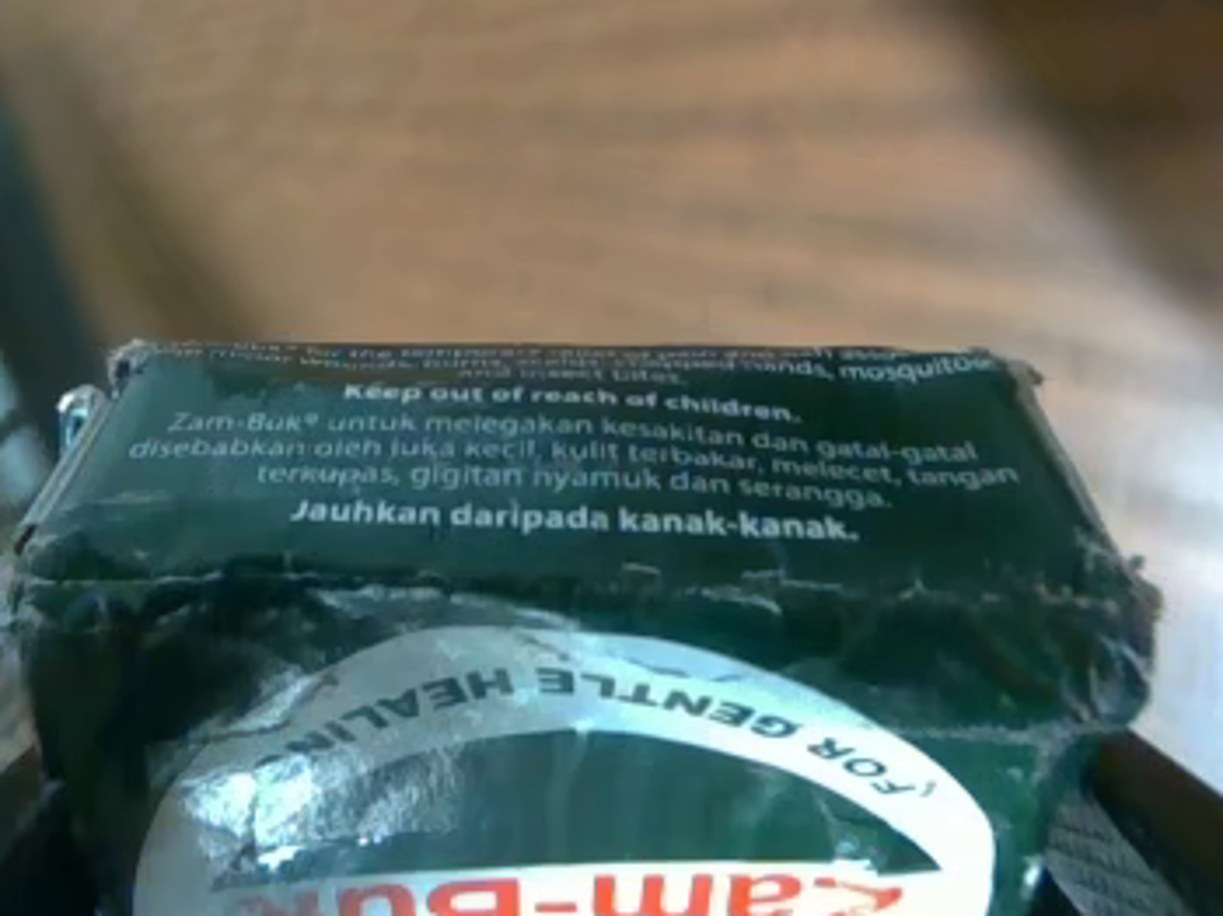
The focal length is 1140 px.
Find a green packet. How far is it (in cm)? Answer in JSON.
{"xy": [599, 655], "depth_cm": 6.2}
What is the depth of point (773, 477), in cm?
7.0
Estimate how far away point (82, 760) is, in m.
0.065
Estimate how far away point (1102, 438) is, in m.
0.132
